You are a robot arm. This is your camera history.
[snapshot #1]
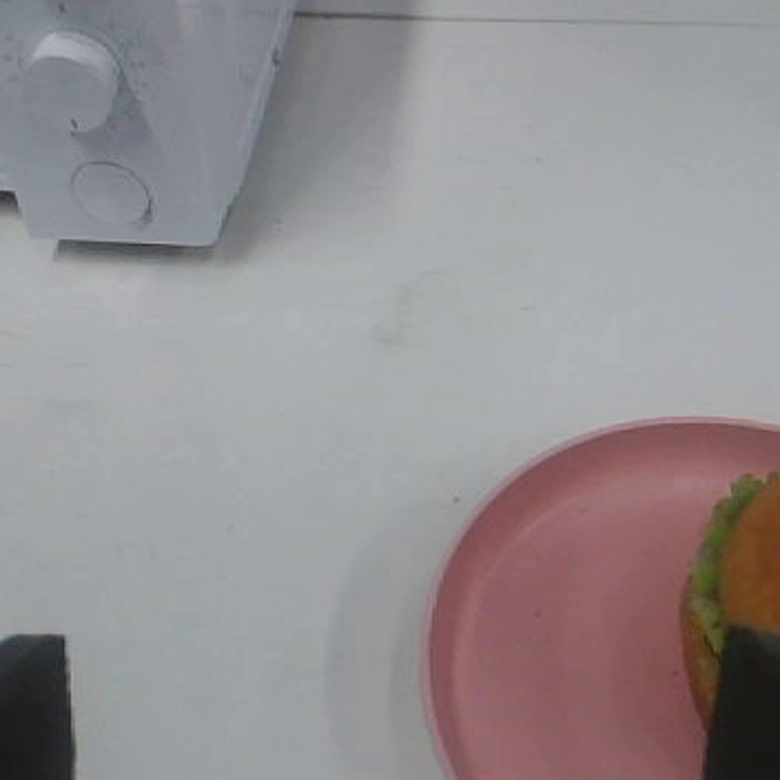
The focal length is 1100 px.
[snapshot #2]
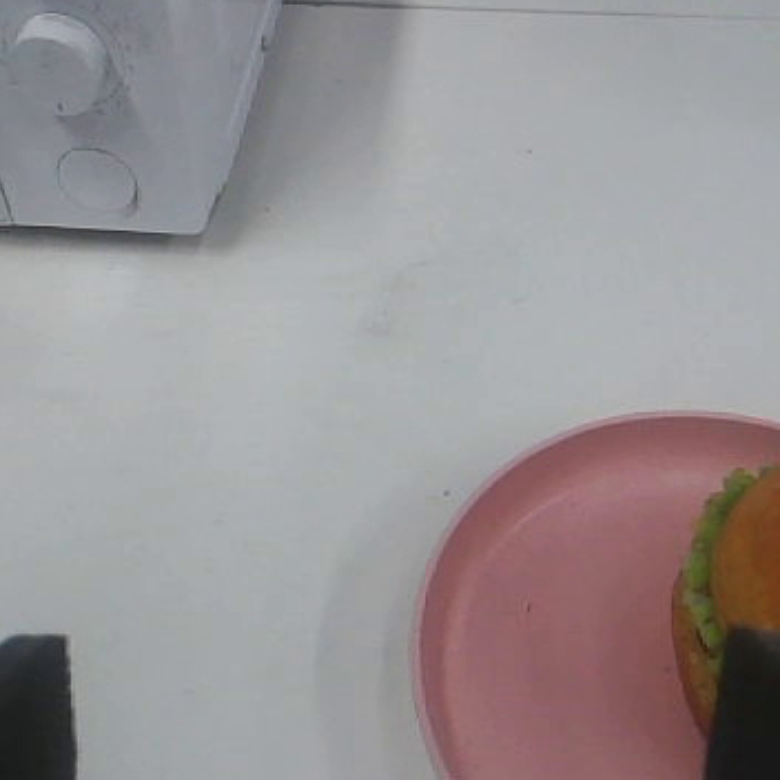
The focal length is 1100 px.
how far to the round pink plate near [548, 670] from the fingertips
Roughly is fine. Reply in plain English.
Looks like 27 cm.
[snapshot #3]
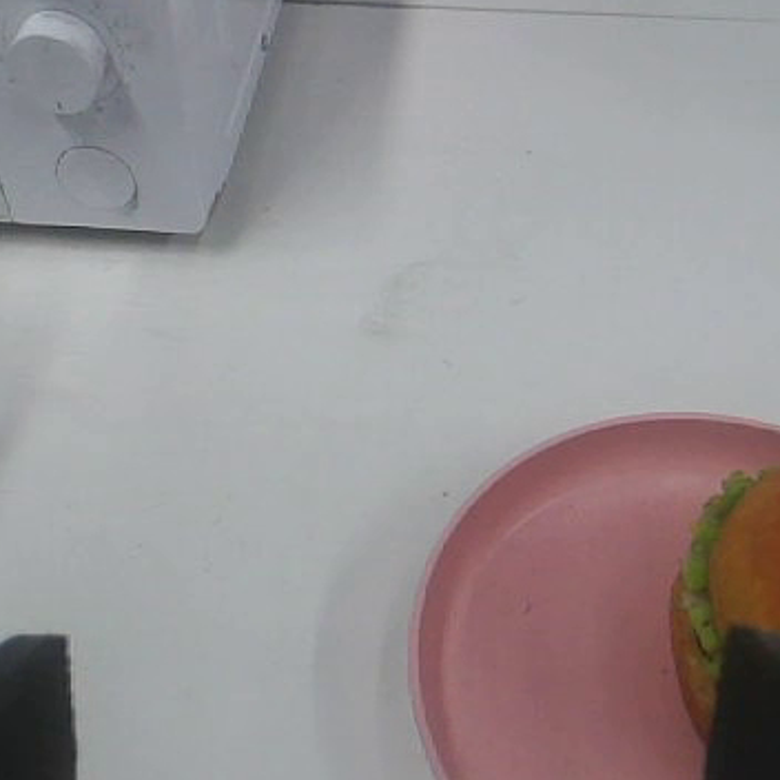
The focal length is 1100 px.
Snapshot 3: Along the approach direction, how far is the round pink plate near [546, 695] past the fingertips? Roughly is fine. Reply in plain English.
Looks like 22 cm.
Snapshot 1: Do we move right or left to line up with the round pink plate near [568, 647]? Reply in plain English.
Going by the photo, right.
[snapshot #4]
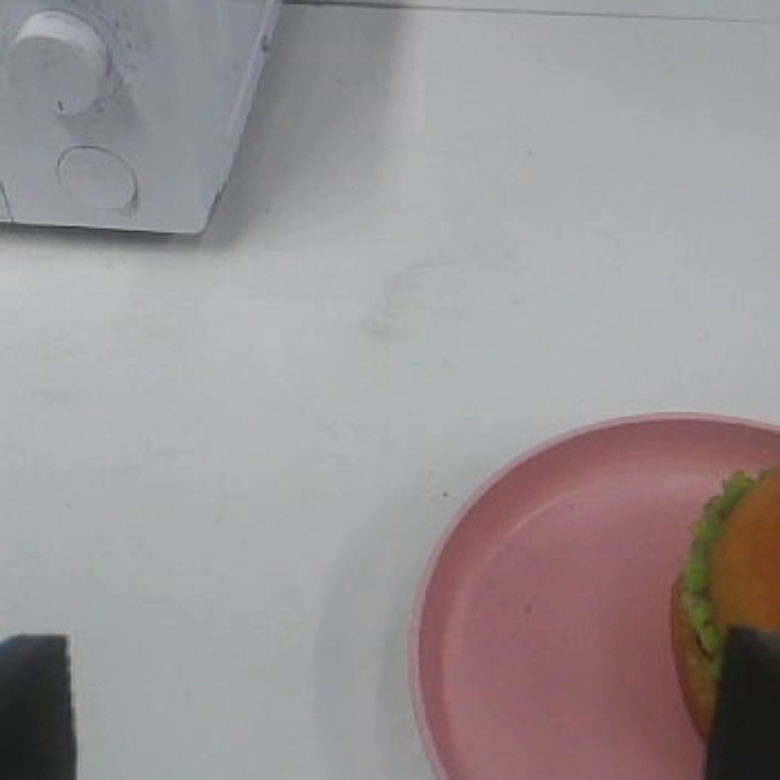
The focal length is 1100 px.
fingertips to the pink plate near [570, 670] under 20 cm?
No
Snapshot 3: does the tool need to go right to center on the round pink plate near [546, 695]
Yes
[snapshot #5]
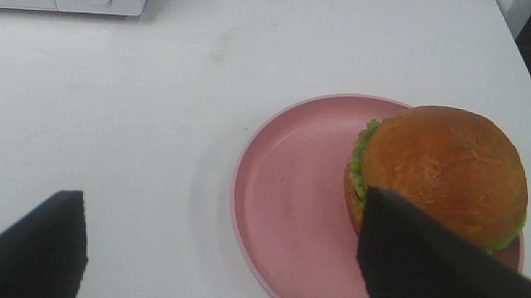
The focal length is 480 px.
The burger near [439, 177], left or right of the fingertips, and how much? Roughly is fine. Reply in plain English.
I'd say 13 cm right.
